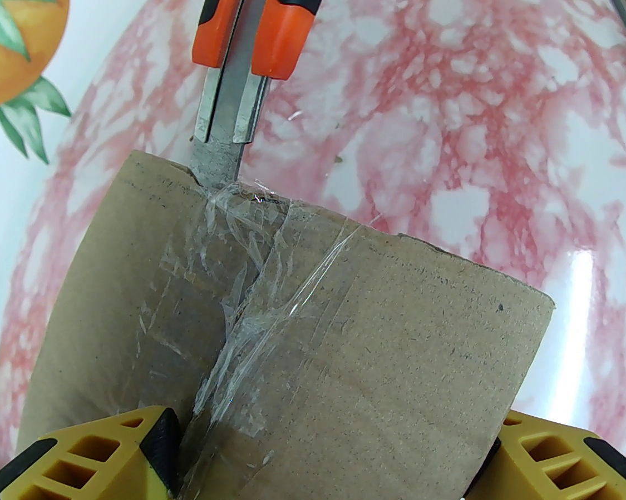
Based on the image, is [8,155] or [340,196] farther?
[8,155]

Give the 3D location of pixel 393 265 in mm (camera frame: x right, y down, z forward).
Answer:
(18, 3, 84)

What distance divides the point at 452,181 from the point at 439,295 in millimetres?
193

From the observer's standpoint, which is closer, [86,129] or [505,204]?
[505,204]

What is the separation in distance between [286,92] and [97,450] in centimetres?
31.0

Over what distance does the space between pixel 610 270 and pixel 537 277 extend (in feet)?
0.204

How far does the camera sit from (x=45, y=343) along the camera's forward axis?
0.337 ft

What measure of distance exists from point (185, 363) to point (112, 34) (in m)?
0.599

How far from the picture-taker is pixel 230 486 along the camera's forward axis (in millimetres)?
77

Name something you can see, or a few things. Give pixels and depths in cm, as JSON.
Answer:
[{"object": "bright glare", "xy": [586, 270], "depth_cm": 20.3}, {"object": "taped express box", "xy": [326, 349], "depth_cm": 8.2}, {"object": "knife", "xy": [243, 70], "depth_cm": 8.7}]

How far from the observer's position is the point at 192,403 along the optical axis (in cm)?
9.0

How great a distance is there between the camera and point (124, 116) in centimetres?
37.5

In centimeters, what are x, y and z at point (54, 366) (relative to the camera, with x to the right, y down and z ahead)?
(-8.9, 4.0, 10.0)

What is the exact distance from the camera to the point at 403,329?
0.079 meters

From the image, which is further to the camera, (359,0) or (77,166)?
(77,166)

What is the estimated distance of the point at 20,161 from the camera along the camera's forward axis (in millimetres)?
376

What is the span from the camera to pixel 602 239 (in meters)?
0.204

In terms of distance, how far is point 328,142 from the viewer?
0.285 meters
